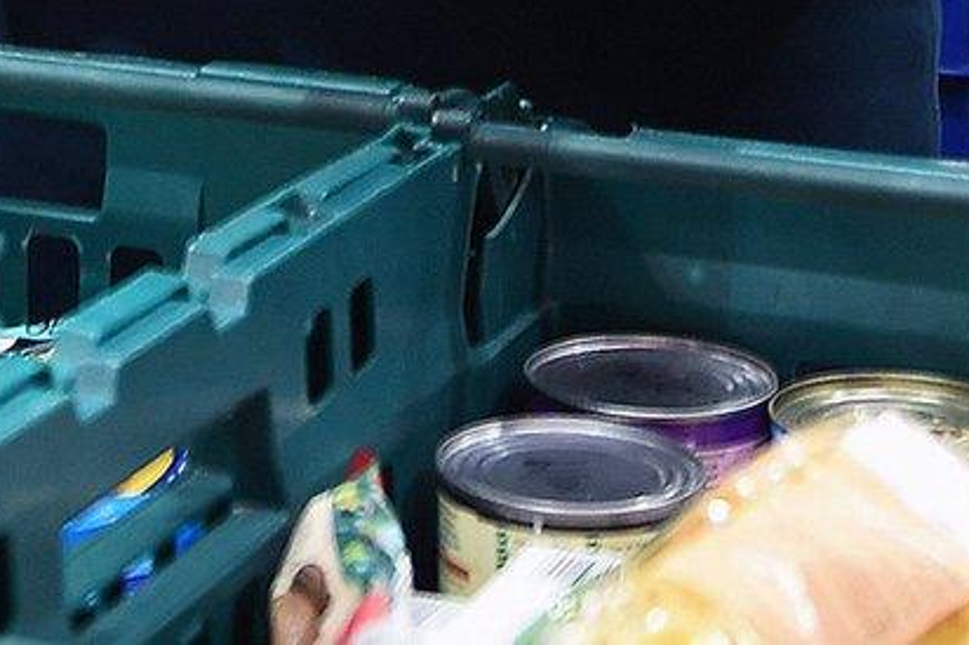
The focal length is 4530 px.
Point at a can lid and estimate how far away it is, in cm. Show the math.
Position in the image: (570, 471)
Edge pixels: (433, 462), (704, 481)
Span in the image = sqrt((704 - 433)**2 + (481 - 462)**2) = 272 px
Actual span ~ 8.1 cm
Distance = focal length * actual span / span in the image = 4530 * 8.1 / 272 = 134.9 cm
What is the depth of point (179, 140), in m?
1.511
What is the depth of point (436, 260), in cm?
142.4
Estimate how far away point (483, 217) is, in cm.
145.6
